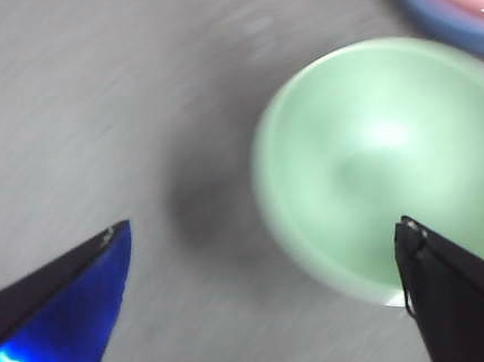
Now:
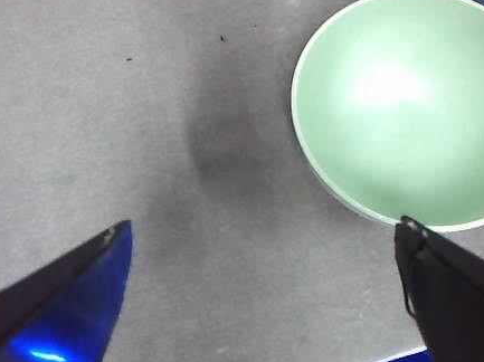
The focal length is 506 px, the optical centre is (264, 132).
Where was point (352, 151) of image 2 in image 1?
[333, 210]
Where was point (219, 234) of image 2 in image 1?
[207, 312]
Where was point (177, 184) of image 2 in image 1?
[159, 263]
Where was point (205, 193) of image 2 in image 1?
[188, 270]
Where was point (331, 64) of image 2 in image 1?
[300, 124]
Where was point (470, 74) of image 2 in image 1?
[443, 119]
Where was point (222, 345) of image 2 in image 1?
out of view
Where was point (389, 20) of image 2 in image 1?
[353, 74]
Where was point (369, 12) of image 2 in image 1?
[331, 70]
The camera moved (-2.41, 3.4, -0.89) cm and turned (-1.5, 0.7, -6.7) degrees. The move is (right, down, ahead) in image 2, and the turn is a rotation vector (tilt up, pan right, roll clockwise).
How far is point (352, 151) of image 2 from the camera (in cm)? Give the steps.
Same point in image 1: (333, 210)
Lens distortion: small
With the camera's turn undone = (333, 210) rotated by (1.5, -0.7, 6.7) degrees = (318, 204)
Disparity in y = 204 - 151 = 53 px
Pixels from centre = 204 - 132 = 72 px
Depth = (focal length * move down - pixels from centre * move ahead) / disparity = (506 * 3.4 - 72 * (-0.89)) / 53 = (1720.4 - (-64.08)) / 53 = 1784.48 / 53 = 33.7 cm
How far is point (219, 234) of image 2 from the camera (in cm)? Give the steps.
Same point in image 1: (207, 312)
Lens distortion: small
With the camera's turn undone = (207, 312) rotated by (1.5, -0.7, 6.7) degrees = (182, 289)
Disparity in y = 289 - 234 = 55 px
Pixels from centre = 289 - 132 = 157 px
Depth = (focal length * move down - pixels from centre * move ahead) / disparity = (506 * 3.4 - 157 * (-0.89)) / 55 = (1720.4 - (-139.73)) / 55 = 1860.13 / 55 = 33.8 cm
